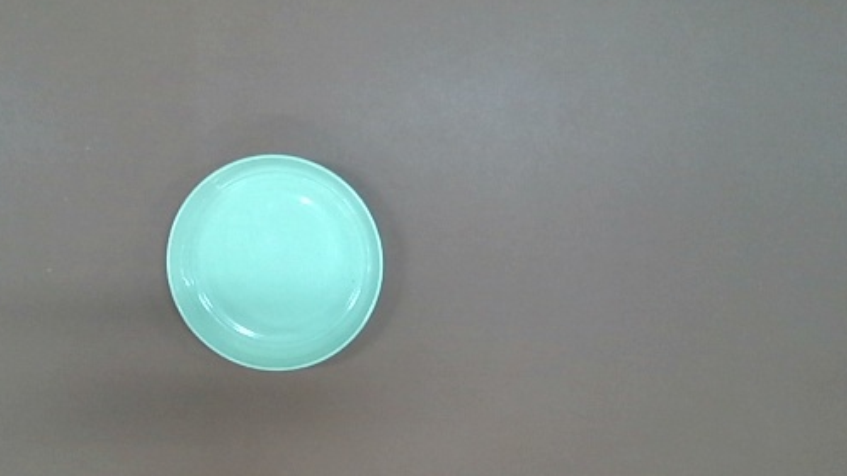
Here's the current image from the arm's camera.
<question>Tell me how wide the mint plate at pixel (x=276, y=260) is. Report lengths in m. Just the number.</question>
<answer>0.200</answer>
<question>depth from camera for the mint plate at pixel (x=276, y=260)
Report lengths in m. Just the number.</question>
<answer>0.623</answer>
